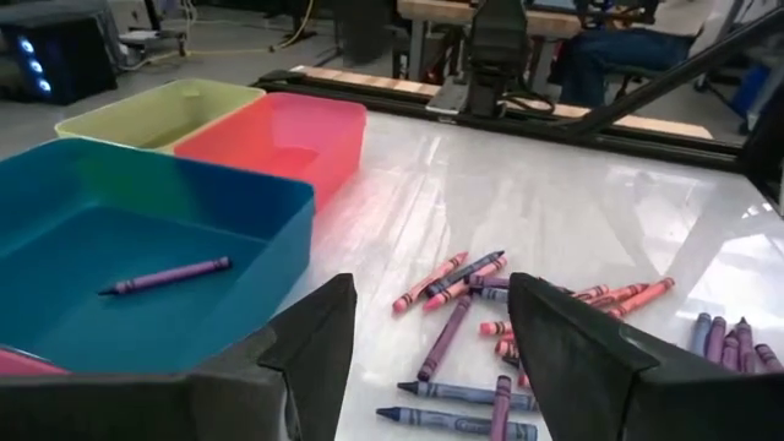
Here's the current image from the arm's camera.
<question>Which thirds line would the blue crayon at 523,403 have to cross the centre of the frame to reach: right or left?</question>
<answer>left</answer>
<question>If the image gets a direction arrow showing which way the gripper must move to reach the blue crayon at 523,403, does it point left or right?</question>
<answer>right</answer>
